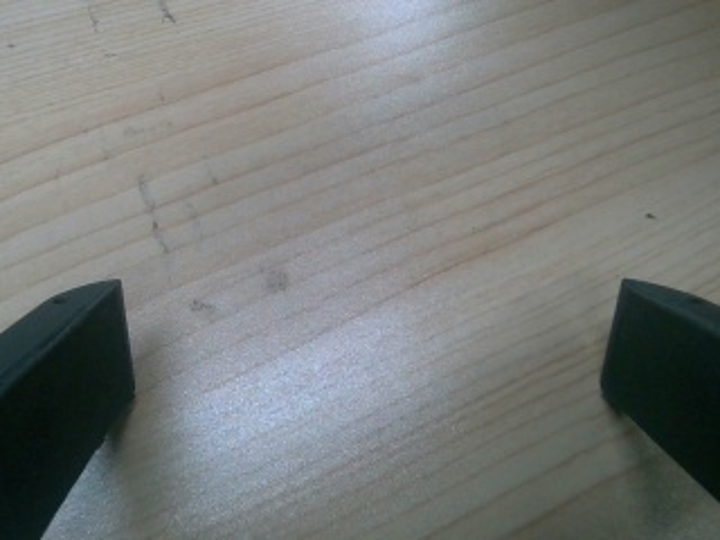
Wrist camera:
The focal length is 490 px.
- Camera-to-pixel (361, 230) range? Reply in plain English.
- Estimated at 4.5 in.
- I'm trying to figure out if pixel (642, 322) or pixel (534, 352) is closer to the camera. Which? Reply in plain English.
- Pretty sure it's pixel (642, 322).
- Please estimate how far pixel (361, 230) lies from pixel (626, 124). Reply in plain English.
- Around 3.1 in, point to point.
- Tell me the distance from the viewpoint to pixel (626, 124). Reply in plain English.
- Roughly 5.3 in from the viewpoint.
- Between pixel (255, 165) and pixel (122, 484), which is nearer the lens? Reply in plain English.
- The nearer one is pixel (122, 484).
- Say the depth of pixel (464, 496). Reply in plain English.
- 3.6 in.
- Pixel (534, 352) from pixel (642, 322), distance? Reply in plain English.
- Best guess: 1.0 in.
